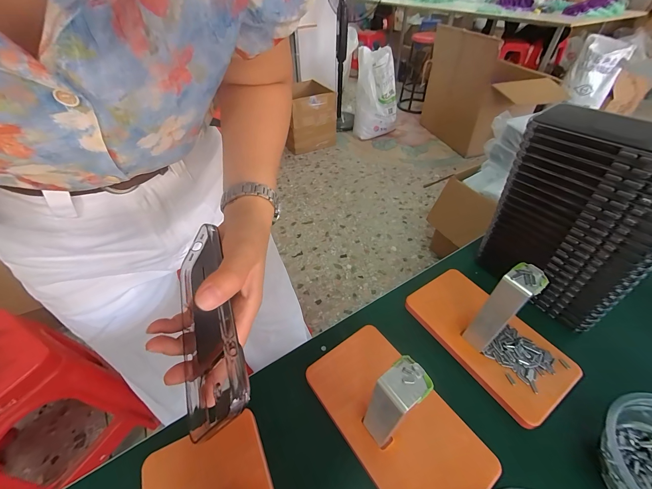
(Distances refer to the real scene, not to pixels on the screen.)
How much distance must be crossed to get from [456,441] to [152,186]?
16.57 inches

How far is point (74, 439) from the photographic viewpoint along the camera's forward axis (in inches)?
28.42

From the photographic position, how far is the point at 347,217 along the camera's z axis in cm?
166.7

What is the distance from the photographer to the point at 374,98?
2234 millimetres

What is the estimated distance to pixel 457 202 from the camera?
1.156 m

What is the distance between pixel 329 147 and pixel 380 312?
207.0 centimetres

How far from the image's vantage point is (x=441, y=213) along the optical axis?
4.027 ft

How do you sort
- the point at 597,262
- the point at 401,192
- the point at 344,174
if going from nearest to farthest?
the point at 597,262
the point at 401,192
the point at 344,174

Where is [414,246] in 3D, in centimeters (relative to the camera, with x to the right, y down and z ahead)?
(46.9, 0.9, 149.8)

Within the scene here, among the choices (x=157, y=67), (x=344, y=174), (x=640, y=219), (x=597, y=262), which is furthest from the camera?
(x=344, y=174)

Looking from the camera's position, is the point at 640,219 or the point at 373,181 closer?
the point at 640,219

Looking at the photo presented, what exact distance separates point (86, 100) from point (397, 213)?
1632mm

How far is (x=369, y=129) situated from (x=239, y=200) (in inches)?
90.33

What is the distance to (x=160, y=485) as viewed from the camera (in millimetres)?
245

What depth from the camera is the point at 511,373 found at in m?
0.301

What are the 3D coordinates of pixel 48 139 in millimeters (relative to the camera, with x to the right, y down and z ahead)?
(-180, -68, 184)

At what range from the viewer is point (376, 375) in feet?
1.001

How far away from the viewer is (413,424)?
27.4cm

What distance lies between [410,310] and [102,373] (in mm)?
914

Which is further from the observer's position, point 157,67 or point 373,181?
point 373,181

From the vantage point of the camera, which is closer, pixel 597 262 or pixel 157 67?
pixel 157 67

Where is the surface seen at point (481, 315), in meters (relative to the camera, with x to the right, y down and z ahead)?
(0.168, 0.077, 0.305)

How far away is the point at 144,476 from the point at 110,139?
11.09 inches
